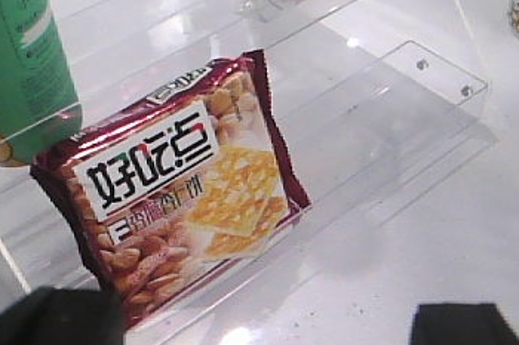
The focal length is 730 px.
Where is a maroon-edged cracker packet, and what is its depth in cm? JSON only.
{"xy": [175, 188], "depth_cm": 40.1}
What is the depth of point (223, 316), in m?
0.45
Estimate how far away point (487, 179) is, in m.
0.51
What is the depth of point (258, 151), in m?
0.43
